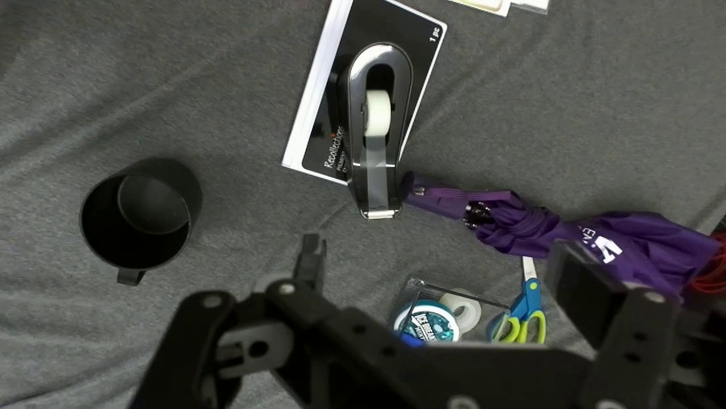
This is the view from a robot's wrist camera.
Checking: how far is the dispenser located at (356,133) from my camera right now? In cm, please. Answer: 39.6 centimeters.
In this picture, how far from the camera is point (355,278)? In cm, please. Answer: 51.4 centimeters.
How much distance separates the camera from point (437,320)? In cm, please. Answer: 51.5 centimeters.
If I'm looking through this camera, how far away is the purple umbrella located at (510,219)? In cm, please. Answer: 50.1 centimeters.
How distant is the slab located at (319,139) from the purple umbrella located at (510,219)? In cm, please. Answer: 24.7 centimeters.
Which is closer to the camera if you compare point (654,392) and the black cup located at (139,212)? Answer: Point (654,392).
